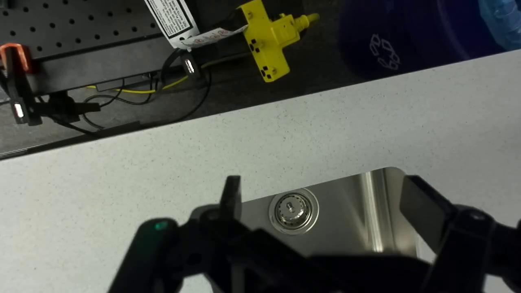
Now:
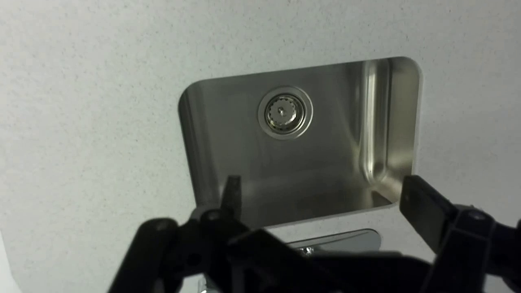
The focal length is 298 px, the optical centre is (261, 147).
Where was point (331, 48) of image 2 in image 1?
[324, 168]
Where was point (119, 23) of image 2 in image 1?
[149, 174]
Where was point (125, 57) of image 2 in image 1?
[154, 199]
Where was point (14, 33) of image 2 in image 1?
[67, 193]
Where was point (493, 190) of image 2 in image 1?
hidden
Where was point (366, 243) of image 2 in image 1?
out of view
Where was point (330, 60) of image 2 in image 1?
[326, 178]
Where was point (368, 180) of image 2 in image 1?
hidden
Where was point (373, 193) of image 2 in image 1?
hidden
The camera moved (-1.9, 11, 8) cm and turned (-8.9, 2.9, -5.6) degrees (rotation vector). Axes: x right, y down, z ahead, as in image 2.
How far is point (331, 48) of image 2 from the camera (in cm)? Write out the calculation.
Match in image 1: (324, 168)
Lens distortion: small
Without the rotation = (324, 168) rotated by (8.9, -2.9, 5.6) degrees = (308, 127)
Disparity in y = 127 - 48 = 79 px
Pixels from centre = 127 - 147 = -20 px
Depth = (focal length · move down - pixels from centre · move ahead) / disparity = (298 · 11 - (-20) · 8) / 79 = (3278 - (-160)) / 79 = 3438 / 79 = 43.5 cm
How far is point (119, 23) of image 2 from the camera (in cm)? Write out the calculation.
Match in image 1: (149, 174)
Lens distortion: small
Without the rotation = (149, 174) rotated by (8.9, -2.9, 5.6) degrees = (131, 116)
Disparity in y = 116 - 23 = 93 px
Pixels from centre = 116 - 147 = -31 px
Depth = (focal length · move down - pixels from centre · move ahead) / disparity = (298 · 11 - (-31) · 8) / 93 = (3278 - (-248)) / 93 = 3526 / 93 = 37.9 cm
